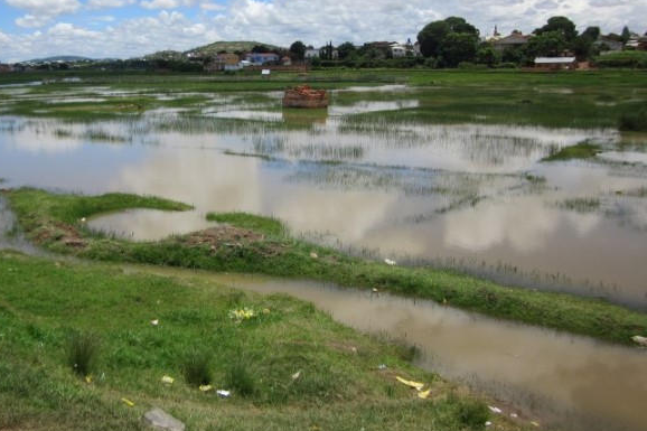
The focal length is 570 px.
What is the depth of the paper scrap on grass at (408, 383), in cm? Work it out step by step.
Opposite edges: (395, 378), (424, 386)
True span ≈ 36.1 cm
Span in the image = √((424 - 395)² + (386 - 378)²) = 30 px
Distance from the camera = focal length × true span / span in the image = 570 × 36.1 / 30 = 685.9 cm
